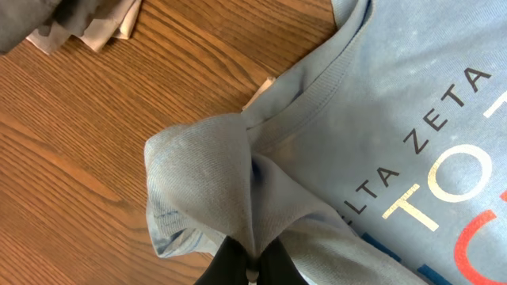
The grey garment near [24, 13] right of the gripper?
No
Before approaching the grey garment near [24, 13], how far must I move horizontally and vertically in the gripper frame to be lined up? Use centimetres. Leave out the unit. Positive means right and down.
(-11.3, -7.5)
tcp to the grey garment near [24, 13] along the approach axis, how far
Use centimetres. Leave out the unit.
7.0
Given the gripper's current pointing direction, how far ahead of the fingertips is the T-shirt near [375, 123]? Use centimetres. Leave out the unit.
8.6
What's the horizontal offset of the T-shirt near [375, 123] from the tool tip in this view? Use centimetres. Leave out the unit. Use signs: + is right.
8.0
